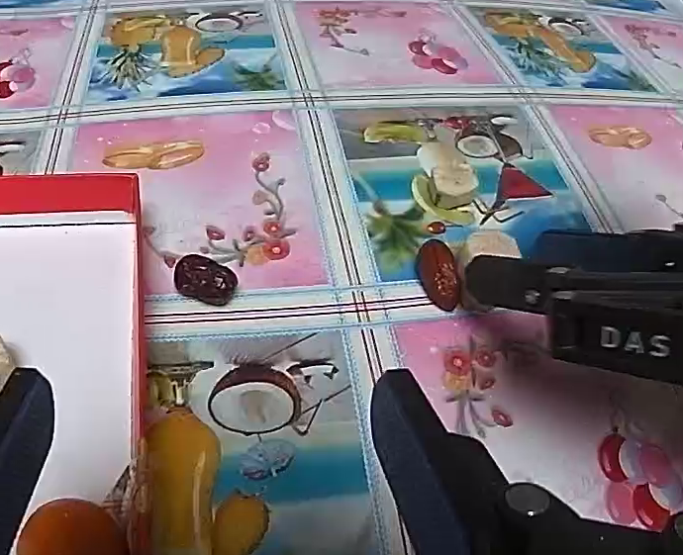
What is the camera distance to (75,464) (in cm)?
18.8

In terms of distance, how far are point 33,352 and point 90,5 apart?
322 mm

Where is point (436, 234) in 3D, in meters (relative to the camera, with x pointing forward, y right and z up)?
(0.288, 0.045, 0.019)

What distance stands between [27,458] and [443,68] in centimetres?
36.3

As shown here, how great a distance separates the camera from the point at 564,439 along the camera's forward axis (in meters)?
0.223

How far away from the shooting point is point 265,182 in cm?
29.8

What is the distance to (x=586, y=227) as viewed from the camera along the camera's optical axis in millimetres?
303

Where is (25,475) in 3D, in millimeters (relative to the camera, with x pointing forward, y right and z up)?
(90, -52, -35)

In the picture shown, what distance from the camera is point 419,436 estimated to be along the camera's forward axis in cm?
9.8

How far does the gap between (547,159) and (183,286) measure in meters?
0.218

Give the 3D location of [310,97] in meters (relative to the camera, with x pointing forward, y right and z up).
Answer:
(0.348, -0.016, 0.105)

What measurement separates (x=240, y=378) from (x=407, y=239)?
0.105 m

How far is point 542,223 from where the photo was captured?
0.302 m

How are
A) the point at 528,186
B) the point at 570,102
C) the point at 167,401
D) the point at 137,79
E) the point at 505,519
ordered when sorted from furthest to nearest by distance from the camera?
the point at 570,102 > the point at 137,79 > the point at 528,186 > the point at 167,401 > the point at 505,519

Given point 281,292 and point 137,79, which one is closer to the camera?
point 281,292

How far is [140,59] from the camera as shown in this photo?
1.188ft

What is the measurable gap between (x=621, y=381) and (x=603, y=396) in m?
0.013

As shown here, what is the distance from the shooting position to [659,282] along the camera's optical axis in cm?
16.1

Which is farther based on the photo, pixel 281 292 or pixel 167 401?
pixel 281 292

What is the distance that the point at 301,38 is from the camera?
39.9cm

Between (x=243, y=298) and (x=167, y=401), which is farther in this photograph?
(x=243, y=298)

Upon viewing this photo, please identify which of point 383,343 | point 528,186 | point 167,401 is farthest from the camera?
point 528,186

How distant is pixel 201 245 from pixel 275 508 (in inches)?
4.90
